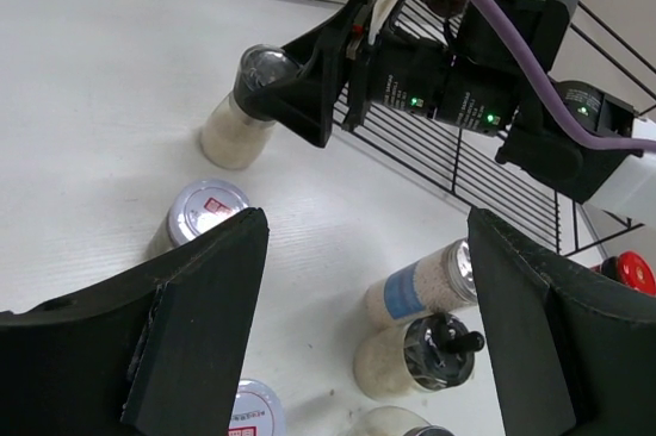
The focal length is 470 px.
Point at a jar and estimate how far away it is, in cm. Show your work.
Position in the image: (425, 355)
Edges: (411, 323), (427, 391)
Span in the image = sqrt((427 - 411)**2 + (391 - 323)**2) = 70 px
Actual span ~ 5.8 cm
Depth = focal length * actual span / span in the image = 470 * 5.8 / 70 = 38.9 cm
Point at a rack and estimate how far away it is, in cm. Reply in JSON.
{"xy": [449, 159], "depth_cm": 68.5}
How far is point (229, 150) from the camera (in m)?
0.450
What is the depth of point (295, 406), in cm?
40.6
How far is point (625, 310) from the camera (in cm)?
6.8
